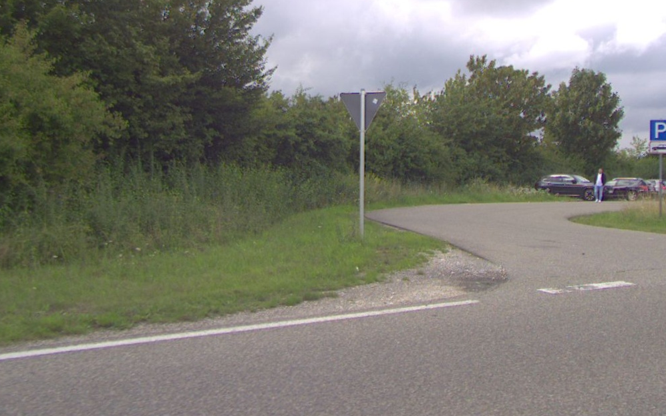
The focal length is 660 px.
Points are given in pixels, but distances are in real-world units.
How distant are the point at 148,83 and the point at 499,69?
3709 centimetres

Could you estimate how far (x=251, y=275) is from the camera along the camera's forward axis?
8.54 m

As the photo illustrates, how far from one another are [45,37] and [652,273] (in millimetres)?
12415

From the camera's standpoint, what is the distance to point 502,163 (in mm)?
50735

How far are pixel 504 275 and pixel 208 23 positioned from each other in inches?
540

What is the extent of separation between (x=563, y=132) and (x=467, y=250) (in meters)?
53.4

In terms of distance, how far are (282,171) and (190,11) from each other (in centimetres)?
758

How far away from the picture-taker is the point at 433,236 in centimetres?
1265

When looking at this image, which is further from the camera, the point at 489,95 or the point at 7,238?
the point at 489,95

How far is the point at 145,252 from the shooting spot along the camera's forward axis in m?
10.2

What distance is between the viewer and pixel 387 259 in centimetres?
971

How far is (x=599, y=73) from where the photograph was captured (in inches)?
2364

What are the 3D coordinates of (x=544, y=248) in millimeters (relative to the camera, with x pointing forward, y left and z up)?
(10948, -3399, -625)

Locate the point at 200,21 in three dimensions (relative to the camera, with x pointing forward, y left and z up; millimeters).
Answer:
(19142, 3987, 5357)

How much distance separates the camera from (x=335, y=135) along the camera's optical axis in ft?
85.6

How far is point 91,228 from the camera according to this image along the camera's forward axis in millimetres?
11035

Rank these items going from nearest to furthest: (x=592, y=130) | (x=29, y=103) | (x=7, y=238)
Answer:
(x=7, y=238) < (x=29, y=103) < (x=592, y=130)

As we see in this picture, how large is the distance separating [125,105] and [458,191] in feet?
64.9

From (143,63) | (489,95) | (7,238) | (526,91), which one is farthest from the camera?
(526,91)

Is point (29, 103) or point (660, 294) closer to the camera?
point (660, 294)

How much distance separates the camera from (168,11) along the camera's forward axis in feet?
55.5

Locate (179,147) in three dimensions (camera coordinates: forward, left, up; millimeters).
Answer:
(18523, 4415, 1665)

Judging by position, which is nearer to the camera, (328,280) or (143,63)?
(328,280)
